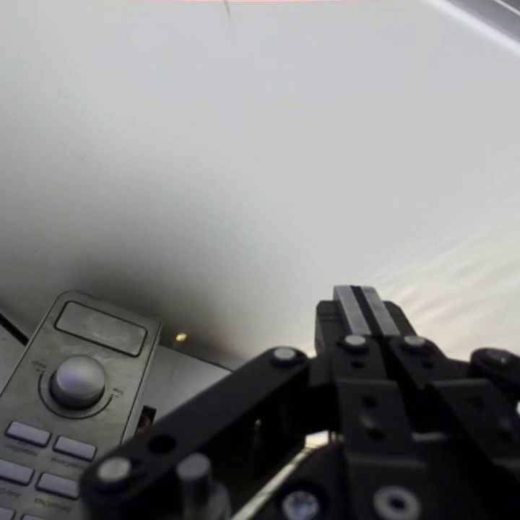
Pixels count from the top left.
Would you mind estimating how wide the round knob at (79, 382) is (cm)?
about 3.3 centimeters
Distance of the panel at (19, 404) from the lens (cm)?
about 29.0 centimeters
